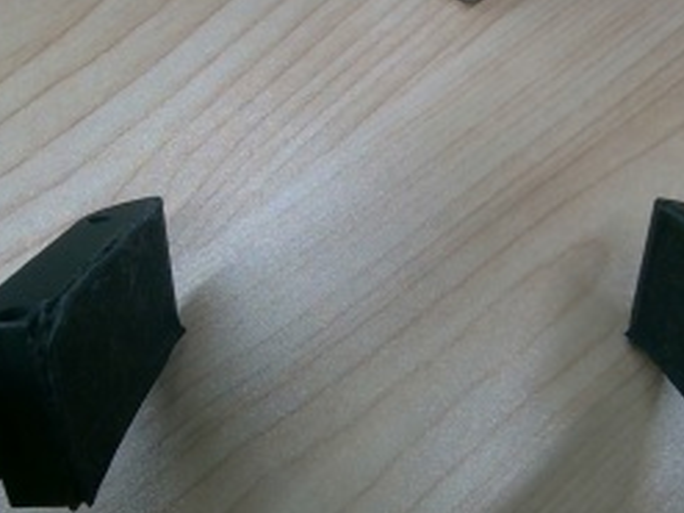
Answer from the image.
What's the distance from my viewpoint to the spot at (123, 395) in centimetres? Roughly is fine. 8
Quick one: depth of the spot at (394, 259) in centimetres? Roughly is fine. 11
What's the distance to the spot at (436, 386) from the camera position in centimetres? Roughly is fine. 10
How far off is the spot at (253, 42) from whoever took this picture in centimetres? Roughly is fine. 13
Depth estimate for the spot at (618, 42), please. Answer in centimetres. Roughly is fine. 13
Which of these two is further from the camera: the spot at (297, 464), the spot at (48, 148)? spot at (48, 148)
